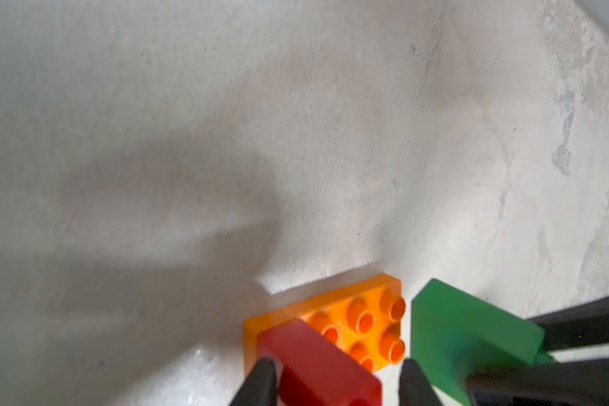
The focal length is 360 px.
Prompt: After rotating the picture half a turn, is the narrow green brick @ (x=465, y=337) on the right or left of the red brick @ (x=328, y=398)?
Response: left

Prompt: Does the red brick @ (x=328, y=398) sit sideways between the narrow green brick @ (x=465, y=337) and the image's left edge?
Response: yes

